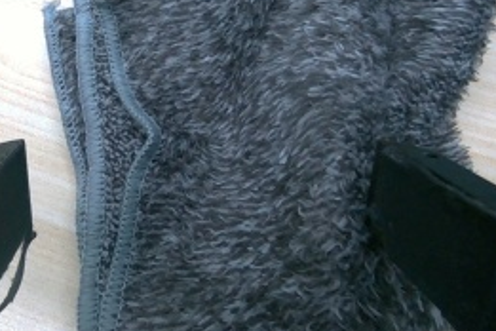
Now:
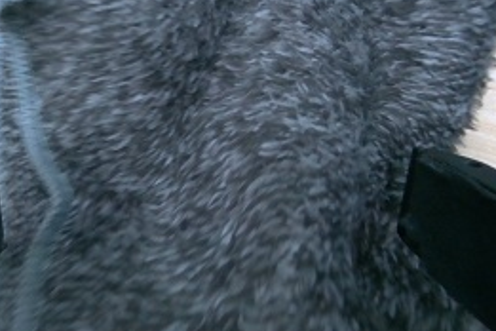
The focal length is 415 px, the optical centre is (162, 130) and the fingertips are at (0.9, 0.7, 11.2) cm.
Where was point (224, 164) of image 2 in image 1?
[277, 107]
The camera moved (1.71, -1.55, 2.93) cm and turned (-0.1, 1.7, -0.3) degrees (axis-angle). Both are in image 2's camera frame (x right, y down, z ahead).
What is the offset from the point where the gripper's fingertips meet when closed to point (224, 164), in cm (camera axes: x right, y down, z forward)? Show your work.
Same point in image 1: (277, 107)
Lens distortion: small
With the camera's turn undone = (277, 107) rotated by (0.1, -1.7, 0.3) degrees = (264, 107)
Shift in y = 107 - 164 = -57 px
Pixels from centre = 107 - 130 = -23 px
Depth = (focal length * move down - pixels from centre * move ahead) / shift = (415 * (-1.55) - (-23) * 2.93) / (-57) = (-643.25 - (-67.39)) / (-57) = -575.86 / (-57) = 10.1 cm
Right of the camera = (x - centre x) * depth / focal length = (224 - 162) * 10.1 / 415 = 1.5 cm
Down from the camera = (y - centre y) * depth / focal length = (164 - 130) * 10.1 / 415 = 0.8 cm
From the fingertips = (right, down, depth) - fingertips = (1.5, 0.8, 10.1) - (0.9, 0.7, 11.2) = (0.6, 0.1, -1.1) cm
Would closing now pinch that exact spot? yes
